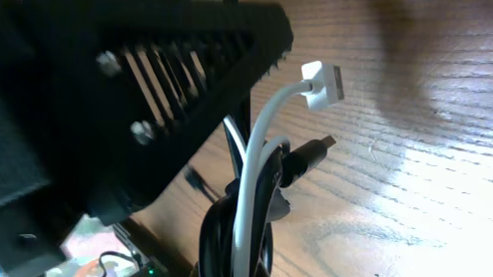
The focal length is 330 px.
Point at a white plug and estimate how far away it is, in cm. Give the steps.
Pixel: (323, 72)
Opposite edges: (319, 60), (325, 108)
Size in the image = sqrt((325 - 319)^2 + (108 - 60)^2) = 48 px
True size: about 2.2 cm
Distance from the camera = focal length * true size / size in the image = 330 * 2.2 / 48 = 15.1 cm
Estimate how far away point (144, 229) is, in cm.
53.8
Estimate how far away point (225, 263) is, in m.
0.08
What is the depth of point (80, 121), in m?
0.09
